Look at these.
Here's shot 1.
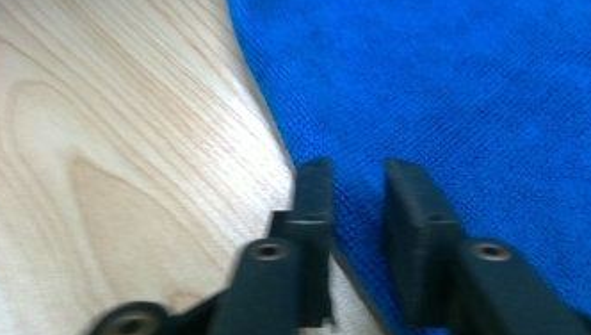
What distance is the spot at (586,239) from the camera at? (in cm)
Maybe 8.8cm.

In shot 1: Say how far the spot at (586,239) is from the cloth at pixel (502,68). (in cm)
Around 7.1cm.

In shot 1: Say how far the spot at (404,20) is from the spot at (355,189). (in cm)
roughly 8.3cm

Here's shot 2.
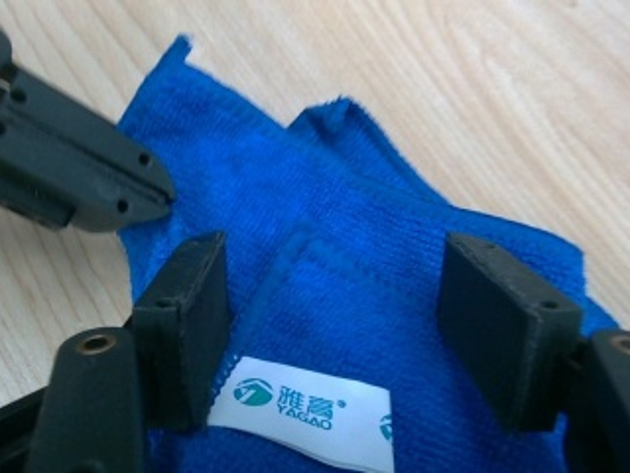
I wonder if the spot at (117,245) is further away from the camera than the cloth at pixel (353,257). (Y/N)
Y

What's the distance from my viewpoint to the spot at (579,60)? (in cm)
Maybe 16.7cm.

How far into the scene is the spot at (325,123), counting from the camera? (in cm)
About 13.0cm from the camera.

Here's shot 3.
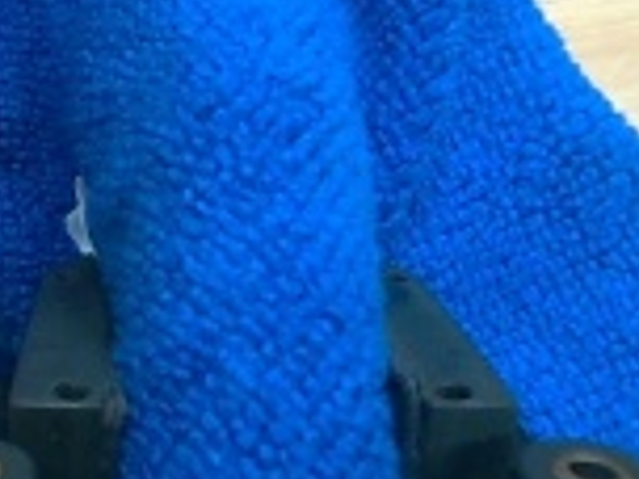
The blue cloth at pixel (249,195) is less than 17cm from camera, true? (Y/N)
Y

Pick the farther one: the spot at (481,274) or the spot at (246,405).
It would be the spot at (481,274).

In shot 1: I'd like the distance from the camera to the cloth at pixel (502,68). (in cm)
Approximately 13.4cm.

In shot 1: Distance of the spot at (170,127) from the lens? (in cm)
13.3cm.

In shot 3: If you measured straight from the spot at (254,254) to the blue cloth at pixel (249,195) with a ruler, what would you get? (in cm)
Looks like 0.6cm.

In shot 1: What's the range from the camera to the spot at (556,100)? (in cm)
It's 11.3cm away.

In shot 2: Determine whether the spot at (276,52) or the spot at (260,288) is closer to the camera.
The closer one is the spot at (260,288).

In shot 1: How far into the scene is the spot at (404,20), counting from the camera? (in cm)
Around 14.5cm.

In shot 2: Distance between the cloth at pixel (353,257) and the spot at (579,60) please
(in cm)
roughly 13.2cm

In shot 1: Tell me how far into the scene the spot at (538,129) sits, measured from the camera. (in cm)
10.5cm.

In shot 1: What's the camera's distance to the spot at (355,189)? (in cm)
Looks like 9.7cm.

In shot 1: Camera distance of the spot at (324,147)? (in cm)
That's 10.3cm.

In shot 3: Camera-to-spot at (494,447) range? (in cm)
7.9cm or so.

